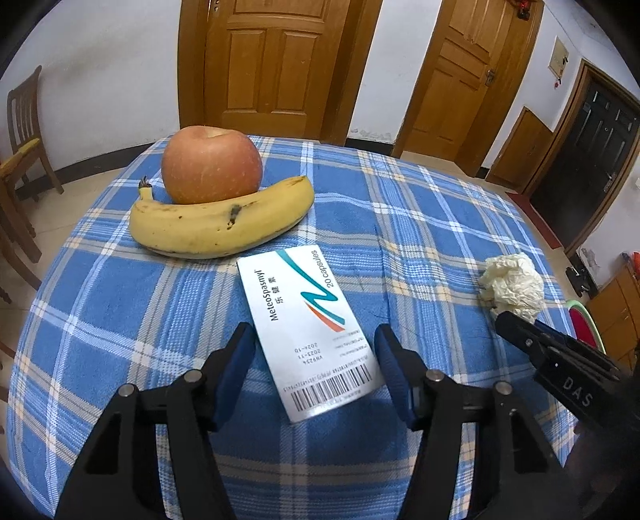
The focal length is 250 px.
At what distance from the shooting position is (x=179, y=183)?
0.445 feet

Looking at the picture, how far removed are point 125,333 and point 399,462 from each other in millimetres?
169

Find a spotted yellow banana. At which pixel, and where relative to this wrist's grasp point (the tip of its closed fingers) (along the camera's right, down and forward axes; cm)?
(220, 228), offset (-5.4, -5.5, 0.0)

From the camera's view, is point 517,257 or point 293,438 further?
point 517,257

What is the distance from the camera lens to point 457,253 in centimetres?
19.7

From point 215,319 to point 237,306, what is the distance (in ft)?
0.049

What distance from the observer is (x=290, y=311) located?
11.8 centimetres

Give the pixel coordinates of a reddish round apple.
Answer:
[212, 164]

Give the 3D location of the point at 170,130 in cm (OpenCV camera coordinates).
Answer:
(-82.3, -75.5, 104.9)

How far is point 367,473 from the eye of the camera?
8.8 cm

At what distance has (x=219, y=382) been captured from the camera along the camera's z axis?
73 millimetres

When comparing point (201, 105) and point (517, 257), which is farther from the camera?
point (201, 105)

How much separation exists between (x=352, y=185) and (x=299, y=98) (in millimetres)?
1457

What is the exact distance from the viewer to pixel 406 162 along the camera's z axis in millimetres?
293

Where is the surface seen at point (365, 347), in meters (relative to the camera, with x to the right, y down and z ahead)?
(0.024, 0.040, 0.113)

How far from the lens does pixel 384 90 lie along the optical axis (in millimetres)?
1143

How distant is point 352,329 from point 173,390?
0.085 meters

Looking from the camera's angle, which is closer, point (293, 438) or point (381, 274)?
point (293, 438)

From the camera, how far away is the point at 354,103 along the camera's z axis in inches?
47.04
